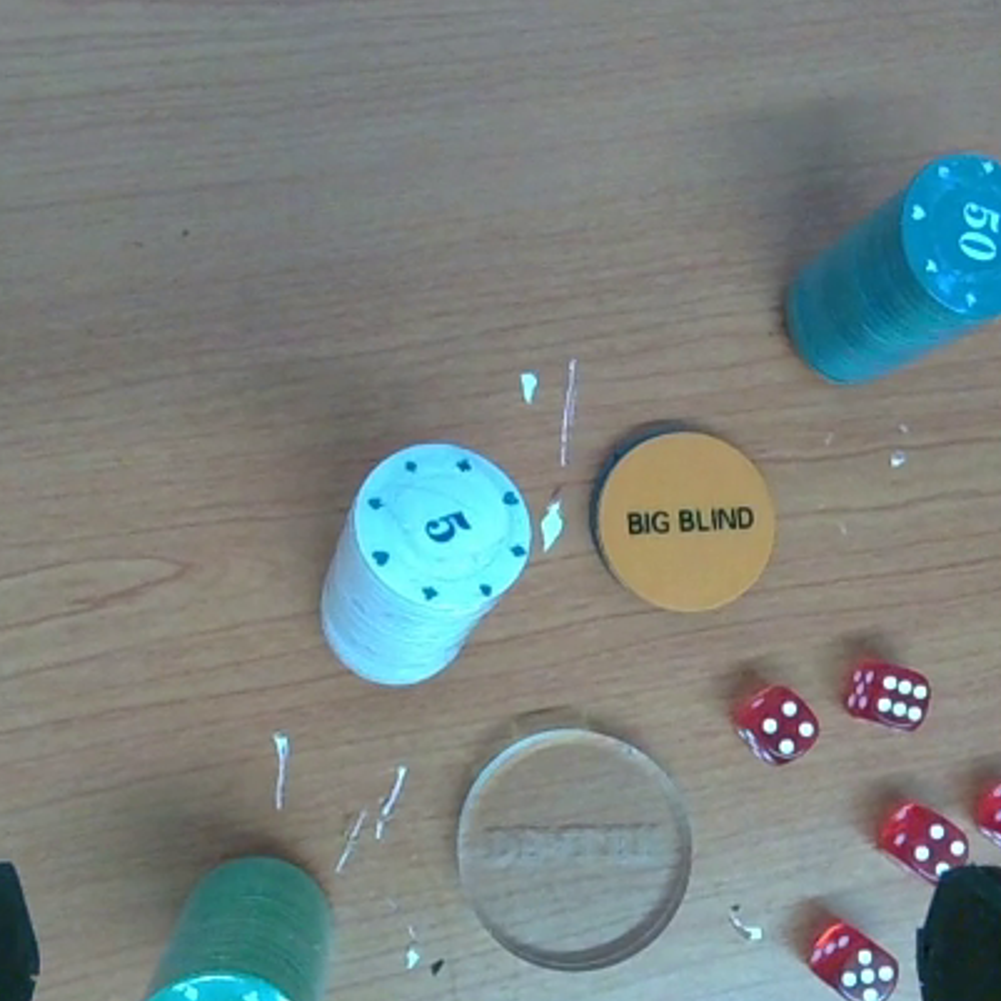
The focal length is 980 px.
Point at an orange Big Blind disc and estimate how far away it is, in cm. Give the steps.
Position in the image: (682, 517)
Edges: (595, 521), (775, 521)
Size in pixels = 775 - 595 = 180 px
Actual size ~ 4.9 cm
Distance from the camera = focal length * actual size / size in pixels = 980 * 4.9 / 180 = 26.7 cm
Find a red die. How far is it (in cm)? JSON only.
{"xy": [854, 967], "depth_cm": 24.6}
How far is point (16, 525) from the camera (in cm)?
25.6
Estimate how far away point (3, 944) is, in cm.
9.0
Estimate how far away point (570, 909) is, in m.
0.256
